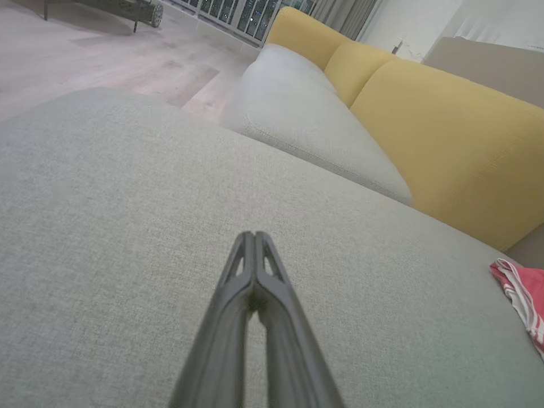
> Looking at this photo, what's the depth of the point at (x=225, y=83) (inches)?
85.4 inches from the camera.
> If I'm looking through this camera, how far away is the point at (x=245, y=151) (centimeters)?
Roughly 42.7 centimeters from the viewpoint.
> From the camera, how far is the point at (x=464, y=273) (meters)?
It's about 0.424 meters away.
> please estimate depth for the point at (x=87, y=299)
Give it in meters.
The depth is 0.170 meters.
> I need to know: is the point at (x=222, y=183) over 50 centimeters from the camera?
no
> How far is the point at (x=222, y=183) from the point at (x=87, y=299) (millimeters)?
About 189 millimeters, straight-line.
